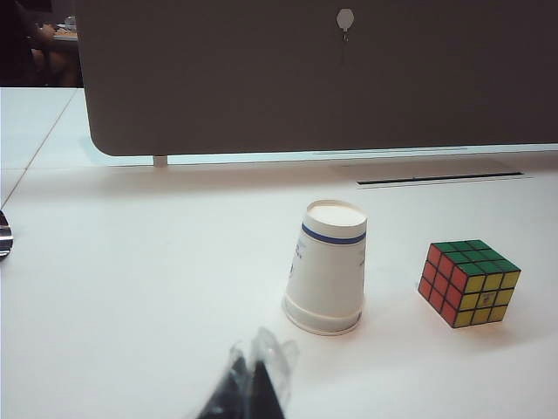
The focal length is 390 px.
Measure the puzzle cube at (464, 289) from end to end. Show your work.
Actual size ≈ 9.1 cm
Edges: (452, 327), (481, 241)
Apparent size = sqrt((481 - 452)^2 + (327 - 241)^2) = 91 px
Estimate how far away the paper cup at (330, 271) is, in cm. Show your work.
Actual size ≈ 11.5 cm
Edges: (316, 332), (347, 202)
Apparent size = sqrt((347 - 316)^2 + (332 - 202)^2) = 134 px
Distance from the camera = focal length * actual size / apparent size = 390 * 11.5 / 134 = 33.5 cm
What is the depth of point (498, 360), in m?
0.33
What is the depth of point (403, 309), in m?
0.38
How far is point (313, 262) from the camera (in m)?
0.32
